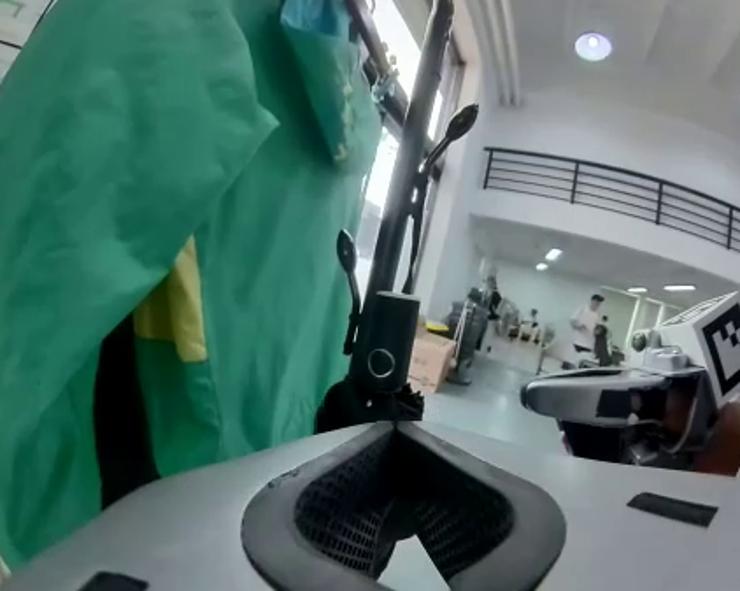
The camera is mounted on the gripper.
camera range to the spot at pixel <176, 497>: 2.1 inches
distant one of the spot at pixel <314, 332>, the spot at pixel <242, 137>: The spot at pixel <314, 332>
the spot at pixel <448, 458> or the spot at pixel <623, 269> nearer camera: The spot at pixel <448, 458>
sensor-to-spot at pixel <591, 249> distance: 141.5 inches
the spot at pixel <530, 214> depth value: 148.6 inches
